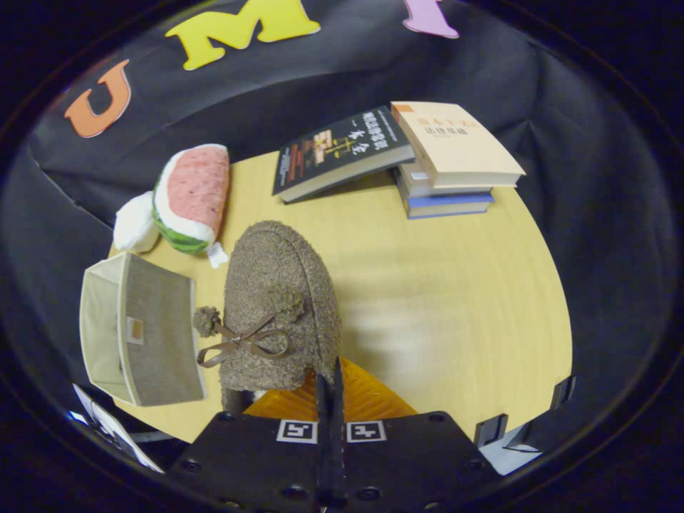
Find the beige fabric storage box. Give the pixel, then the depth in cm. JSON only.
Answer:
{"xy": [157, 335], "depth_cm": 23.4}

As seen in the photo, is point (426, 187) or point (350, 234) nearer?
point (426, 187)

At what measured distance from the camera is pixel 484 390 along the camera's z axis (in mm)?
226

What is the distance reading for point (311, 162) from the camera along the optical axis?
0.39m

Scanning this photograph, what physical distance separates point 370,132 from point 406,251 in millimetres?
245

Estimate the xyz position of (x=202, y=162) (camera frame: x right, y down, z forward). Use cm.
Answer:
(-29.5, -23.1, 38.3)

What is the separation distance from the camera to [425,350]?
27.5 cm

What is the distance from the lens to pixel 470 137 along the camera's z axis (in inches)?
11.43

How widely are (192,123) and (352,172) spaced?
53.9 centimetres

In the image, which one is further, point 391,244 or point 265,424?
point 391,244

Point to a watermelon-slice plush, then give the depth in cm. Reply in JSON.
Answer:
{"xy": [192, 196], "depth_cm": 34.1}

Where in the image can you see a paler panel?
(100, 320)

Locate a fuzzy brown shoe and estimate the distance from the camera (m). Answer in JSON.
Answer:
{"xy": [278, 299], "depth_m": 0.117}

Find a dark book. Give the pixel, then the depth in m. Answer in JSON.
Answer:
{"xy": [338, 149], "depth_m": 0.366}

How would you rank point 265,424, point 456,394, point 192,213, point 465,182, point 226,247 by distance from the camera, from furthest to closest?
point 226,247
point 192,213
point 465,182
point 456,394
point 265,424

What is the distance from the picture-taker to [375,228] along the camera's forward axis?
0.38 m

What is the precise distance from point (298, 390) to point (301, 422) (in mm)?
37

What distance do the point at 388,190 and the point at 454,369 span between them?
0.37 meters

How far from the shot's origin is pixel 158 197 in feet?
1.05

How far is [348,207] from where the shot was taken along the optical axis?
0.41 meters

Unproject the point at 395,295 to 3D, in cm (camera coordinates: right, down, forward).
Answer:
(7.6, 6.4, 32.0)

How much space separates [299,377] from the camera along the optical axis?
10.0cm
